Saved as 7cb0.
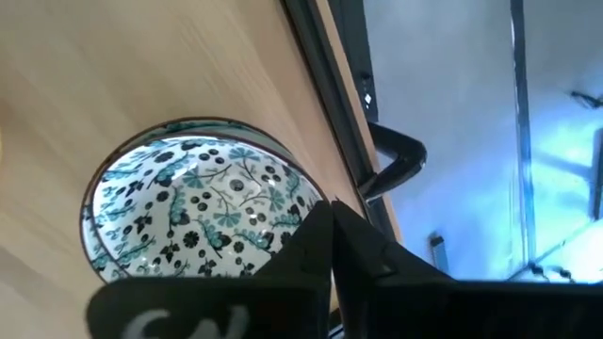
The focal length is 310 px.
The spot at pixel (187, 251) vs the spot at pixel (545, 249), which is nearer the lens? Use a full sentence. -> The spot at pixel (187, 251) and the spot at pixel (545, 249) differ in depth, and the closer of them is the spot at pixel (187, 251).
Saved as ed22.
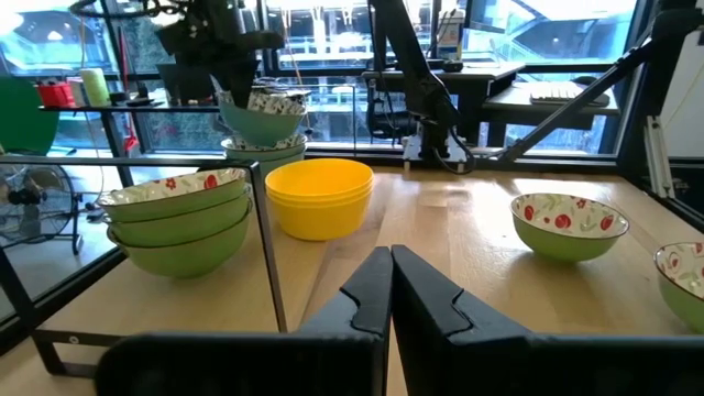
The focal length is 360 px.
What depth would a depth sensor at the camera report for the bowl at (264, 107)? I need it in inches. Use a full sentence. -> The camera depth at the bowl at (264, 107) is 20.1 in.
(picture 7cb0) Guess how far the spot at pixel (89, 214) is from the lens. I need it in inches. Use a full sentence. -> The depth of the spot at pixel (89, 214) is 5.4 in.
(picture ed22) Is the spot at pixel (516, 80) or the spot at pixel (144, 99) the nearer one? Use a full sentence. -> Checking the spot at pixel (516, 80) against the spot at pixel (144, 99), the one with less depth is the spot at pixel (516, 80).
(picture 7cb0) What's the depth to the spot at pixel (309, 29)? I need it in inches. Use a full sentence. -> The spot at pixel (309, 29) appears at a camera distance of 9.2 in.
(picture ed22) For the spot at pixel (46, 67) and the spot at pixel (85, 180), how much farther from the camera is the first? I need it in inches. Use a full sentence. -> The front-to-back separation from the spot at pixel (85, 180) back to the spot at pixel (46, 67) is 17.6 in.
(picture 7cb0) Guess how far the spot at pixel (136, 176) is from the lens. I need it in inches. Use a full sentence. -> Along the camera's viewing axis, the spot at pixel (136, 176) is 5.8 in out.
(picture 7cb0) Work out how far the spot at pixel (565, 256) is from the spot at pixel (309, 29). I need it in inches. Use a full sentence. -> Taking depth into account, the spot at pixel (565, 256) and the spot at pixel (309, 29) are 109.1 in apart.
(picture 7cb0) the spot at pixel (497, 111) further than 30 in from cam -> yes
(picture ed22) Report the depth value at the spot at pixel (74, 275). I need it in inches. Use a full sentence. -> The spot at pixel (74, 275) lies at roughly 14.8 in from the camera.
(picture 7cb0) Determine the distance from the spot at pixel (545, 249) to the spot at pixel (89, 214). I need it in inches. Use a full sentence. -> The actual distance between the spot at pixel (545, 249) and the spot at pixel (89, 214) is close to 105.4 in.
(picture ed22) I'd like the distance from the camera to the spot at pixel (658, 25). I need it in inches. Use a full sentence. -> Relative to the camera, the spot at pixel (658, 25) sits at a depth of 21.9 in.
